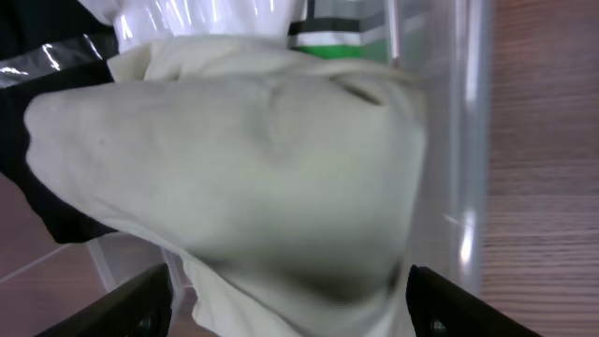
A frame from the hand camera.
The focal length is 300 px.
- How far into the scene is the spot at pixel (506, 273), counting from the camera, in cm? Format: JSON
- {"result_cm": 23.0}
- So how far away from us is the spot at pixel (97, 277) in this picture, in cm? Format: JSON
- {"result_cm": 28.0}
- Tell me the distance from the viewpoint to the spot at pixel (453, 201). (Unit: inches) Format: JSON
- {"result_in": 8.5}
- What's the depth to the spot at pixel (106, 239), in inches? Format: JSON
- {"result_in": 10.4}
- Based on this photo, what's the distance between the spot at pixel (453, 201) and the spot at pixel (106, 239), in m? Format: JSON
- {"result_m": 0.285}
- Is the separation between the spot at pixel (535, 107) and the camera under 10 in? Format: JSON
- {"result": true}
